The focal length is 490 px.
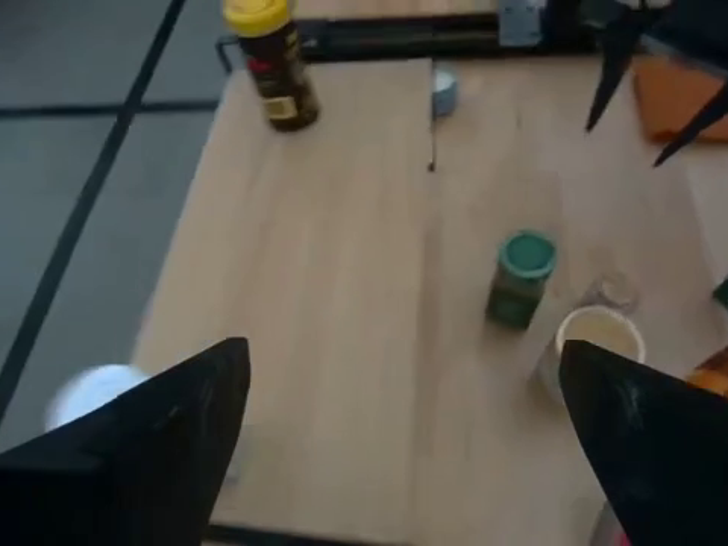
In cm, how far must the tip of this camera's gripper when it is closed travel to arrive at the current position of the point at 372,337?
19.4

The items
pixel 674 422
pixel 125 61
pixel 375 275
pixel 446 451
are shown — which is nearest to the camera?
pixel 674 422

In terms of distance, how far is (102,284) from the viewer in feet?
4.754

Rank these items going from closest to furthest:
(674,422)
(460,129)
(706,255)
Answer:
(674,422) → (706,255) → (460,129)

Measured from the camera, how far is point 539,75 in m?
0.598

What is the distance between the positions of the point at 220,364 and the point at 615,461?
74mm

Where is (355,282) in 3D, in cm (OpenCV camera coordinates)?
(-0.5, 0.6, 32.1)

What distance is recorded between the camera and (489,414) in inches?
16.33

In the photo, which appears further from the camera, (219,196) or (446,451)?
(446,451)

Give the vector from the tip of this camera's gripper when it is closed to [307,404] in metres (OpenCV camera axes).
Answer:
(-0.043, 0.056, 0.178)

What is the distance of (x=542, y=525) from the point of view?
1.216ft

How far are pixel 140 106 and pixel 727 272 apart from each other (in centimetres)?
188.5

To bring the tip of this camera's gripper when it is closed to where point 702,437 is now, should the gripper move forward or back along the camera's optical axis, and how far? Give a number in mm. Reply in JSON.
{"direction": "back", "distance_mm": 42}

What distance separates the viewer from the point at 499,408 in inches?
16.40

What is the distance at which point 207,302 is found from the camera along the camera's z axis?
32.6cm

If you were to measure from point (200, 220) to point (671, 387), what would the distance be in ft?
1.090

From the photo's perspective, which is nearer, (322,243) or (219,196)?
(322,243)

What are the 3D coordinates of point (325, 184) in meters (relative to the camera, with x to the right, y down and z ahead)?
(-0.029, -0.065, 0.364)

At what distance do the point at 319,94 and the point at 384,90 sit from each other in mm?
55

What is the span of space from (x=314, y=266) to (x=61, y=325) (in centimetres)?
136.7

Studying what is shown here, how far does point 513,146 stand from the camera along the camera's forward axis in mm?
550

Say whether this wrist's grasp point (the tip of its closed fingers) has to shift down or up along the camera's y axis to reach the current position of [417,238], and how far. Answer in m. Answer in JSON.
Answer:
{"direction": "up", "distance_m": 0.043}

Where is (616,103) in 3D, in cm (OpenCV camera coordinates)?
(28.9, -19.3, 56.0)

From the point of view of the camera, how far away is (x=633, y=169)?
1.689ft

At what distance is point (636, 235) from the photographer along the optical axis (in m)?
0.477

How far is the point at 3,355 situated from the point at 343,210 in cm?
146.0

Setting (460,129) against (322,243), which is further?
(460,129)
